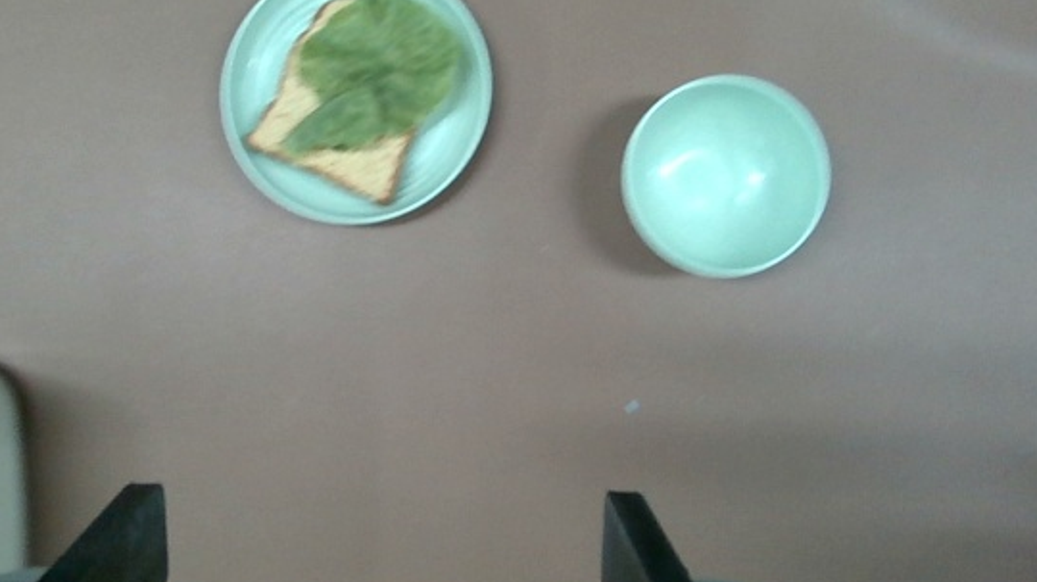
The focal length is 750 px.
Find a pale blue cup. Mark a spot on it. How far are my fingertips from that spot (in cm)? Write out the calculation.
Where the fingertips would meet: pixel (385, 531), depth ≈ 16.4 cm
Pale blue cup: pixel (726, 166), depth ≈ 53.8 cm
Ahead = object depth - fingertip depth = 53.8 - 16.4 = 37.4 cm
Right of the fingertips ≈ 22.4 cm
Down from the fingertips ≈ -12.3 cm
Total distance = sqrt(ahead^2 + right^2 + down^2) = sqrt(37.4^2 + 22.4^2 + (-12.3)^2) = 45.3 cm
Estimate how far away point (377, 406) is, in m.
0.562
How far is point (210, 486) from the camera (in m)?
0.567
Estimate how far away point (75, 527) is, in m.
0.573
